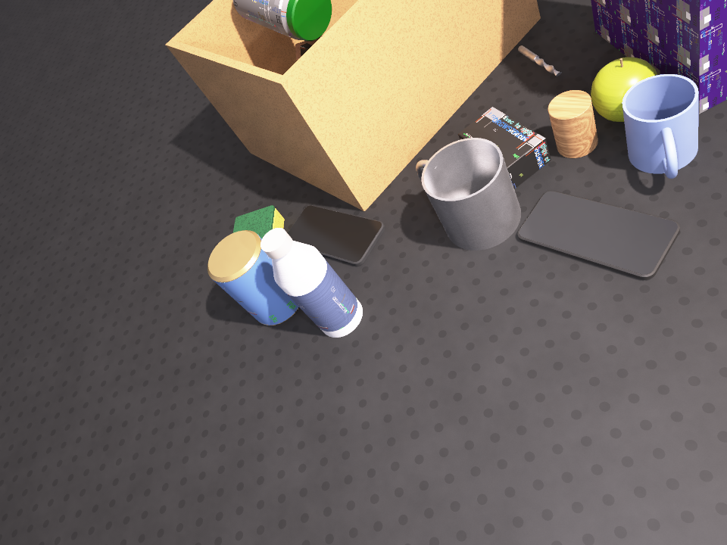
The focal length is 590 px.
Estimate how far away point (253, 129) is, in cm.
86.0
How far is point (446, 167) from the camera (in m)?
0.68
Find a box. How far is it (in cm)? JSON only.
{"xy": [512, 143], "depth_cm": 69.8}
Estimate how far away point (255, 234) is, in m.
0.69
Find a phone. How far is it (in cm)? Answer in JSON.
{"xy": [337, 234], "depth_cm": 78.0}
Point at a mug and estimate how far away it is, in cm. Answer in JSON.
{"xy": [463, 178], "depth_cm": 70.4}
